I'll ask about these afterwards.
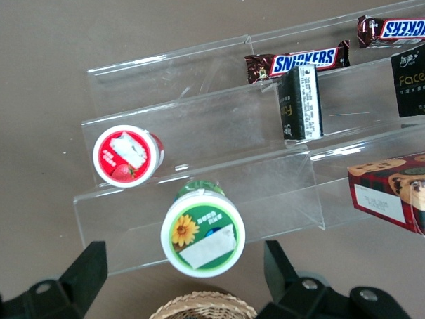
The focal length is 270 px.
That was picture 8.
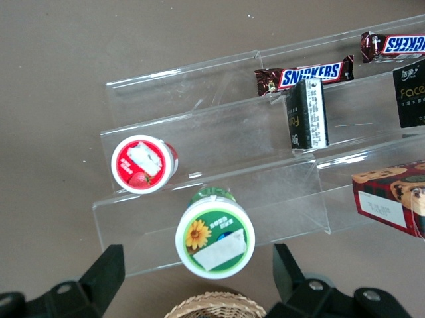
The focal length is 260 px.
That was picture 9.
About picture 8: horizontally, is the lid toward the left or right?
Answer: left
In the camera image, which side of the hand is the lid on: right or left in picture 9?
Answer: left
